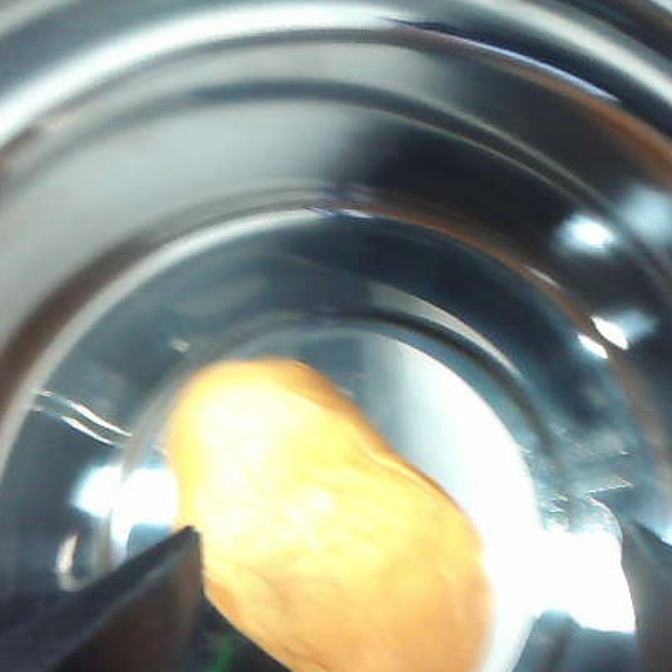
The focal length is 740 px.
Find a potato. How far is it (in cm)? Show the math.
Location: (344, 562)
Endpoints: (238, 626), (400, 459)
Size in pixels = sqrt((400 - 238)^2 + (626 - 459)^2) = 233 px
Actual size ≈ 4.6 cm
Depth = focal length * actual size / size in pixels = 740 * 4.6 / 233 = 14.6 cm
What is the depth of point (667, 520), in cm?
20.0
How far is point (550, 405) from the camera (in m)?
0.23
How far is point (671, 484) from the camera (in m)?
0.20
